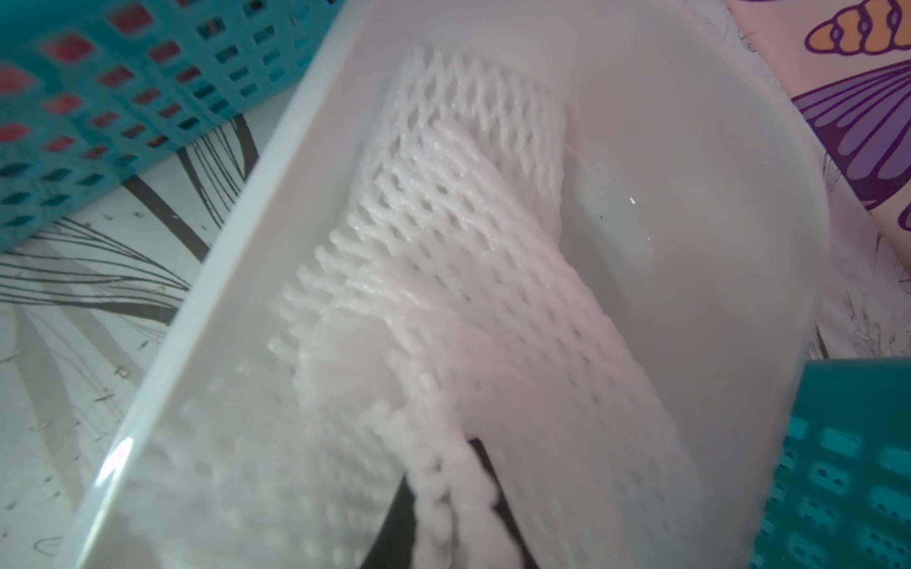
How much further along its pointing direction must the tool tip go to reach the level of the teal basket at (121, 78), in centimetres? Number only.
3.1
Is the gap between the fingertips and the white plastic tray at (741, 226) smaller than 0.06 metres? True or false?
False
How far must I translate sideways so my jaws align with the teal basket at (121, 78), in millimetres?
left: 84
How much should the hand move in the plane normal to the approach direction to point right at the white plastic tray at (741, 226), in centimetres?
right: 11.0, up: 5.1
